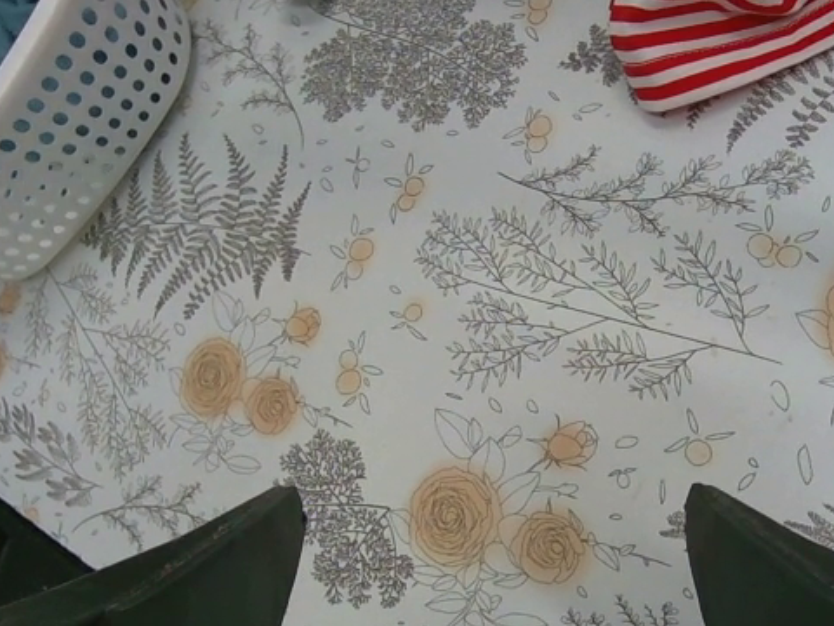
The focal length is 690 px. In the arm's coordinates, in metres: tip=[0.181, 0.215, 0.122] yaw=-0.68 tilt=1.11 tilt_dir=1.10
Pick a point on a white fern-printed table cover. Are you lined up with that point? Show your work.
White fern-printed table cover: pixel (407, 277)
Where the gripper would land if lowered straight down: (612, 521)
Offset right in the image ≈ -0.087 m
Offset up in the image ≈ 0.106 m
Image right, in the arm's axes = (cos(yaw), sin(yaw)) = (cos(-0.68), sin(-0.68)) = (0.778, -0.629)
Image up, in the arm's axes = (-sin(yaw), cos(yaw)) = (0.629, 0.778)
Move = offset right × image right + offset up × image up = -0.087 × (0.778, -0.629) + 0.106 × (0.629, 0.778) = (-0.001, 0.137) m
New position = tip + move = (0.181, 0.215) + (-0.001, 0.137) = (0.180, 0.352) m
Distance to move = √((-0.001)² + 0.137²) = 0.137 m
Lined up (within 0.02 m)? 0.137 ≥ 0.02, so no
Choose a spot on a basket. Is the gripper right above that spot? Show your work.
Basket: pixel (84, 89)
Where the gripper would land if lowered straight down: (612, 521)
Offset right in the image ≈ -0.227 m
Offset up in the image ≈ 0.197 m
Image right, in the arm's axes = (cos(yaw), sin(yaw)) = (cos(-0.68), sin(-0.68)) = (0.778, -0.629)
Image up, in the arm's axes = (-sin(yaw), cos(yaw)) = (0.629, 0.778)
Move = offset right × image right + offset up × image up = -0.227 × (0.778, -0.629) + 0.197 × (0.629, 0.778) = (-0.053, 0.296) m
New position = tip + move = (0.181, 0.215) + (-0.053, 0.296) = (0.128, 0.511) m
Distance to move = √((-0.053)² + 0.296²) = 0.301 m
Lined up (within 0.02 m)? 0.301 ≥ 0.02, so no
